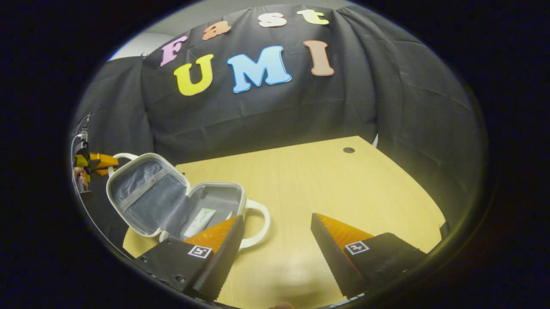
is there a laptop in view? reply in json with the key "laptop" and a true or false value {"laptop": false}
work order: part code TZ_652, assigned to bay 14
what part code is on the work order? TZ_652
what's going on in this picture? a gripper with two orange and black fingers is over a light wooden table with a small open case on it, in front of a black curtain with colorful letters.
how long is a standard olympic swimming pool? an olympic swimming pool is 50 meters long.
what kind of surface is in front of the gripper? a light wooden table
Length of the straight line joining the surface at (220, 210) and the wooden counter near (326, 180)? 35.7 centimetres
